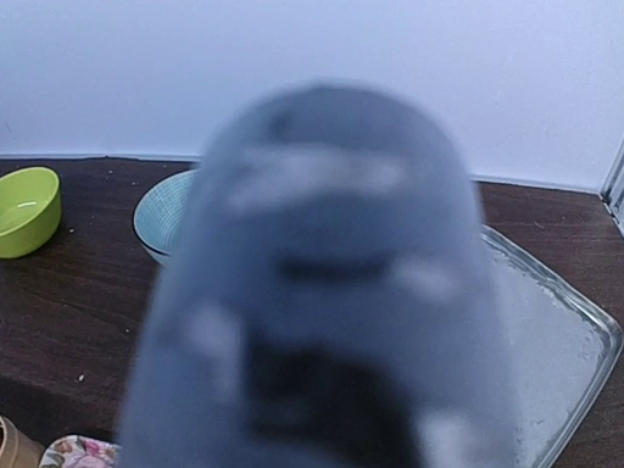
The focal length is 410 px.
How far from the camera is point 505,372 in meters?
0.272

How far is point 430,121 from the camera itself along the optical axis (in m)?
0.442

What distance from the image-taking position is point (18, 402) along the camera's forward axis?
238mm

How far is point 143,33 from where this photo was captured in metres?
0.399

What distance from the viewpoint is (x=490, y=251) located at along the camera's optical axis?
36.4 cm

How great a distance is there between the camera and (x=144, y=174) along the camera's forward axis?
451mm

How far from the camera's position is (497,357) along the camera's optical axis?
28.1cm

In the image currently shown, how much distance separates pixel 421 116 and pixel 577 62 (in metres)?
0.199

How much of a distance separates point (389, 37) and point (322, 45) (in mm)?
70

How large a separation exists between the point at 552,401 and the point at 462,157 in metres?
0.305

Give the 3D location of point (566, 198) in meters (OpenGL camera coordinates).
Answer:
(0.310, 0.042, -0.438)

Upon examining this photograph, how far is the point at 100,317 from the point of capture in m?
0.303

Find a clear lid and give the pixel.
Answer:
(560,350)

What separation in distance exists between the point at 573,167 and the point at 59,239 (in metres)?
0.614

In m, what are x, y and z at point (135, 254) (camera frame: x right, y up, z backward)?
(-0.163, -0.019, -0.359)

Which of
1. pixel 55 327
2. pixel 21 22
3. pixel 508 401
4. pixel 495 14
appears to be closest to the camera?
pixel 508 401

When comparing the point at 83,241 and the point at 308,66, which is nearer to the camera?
the point at 83,241

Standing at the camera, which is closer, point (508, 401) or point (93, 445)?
point (93, 445)
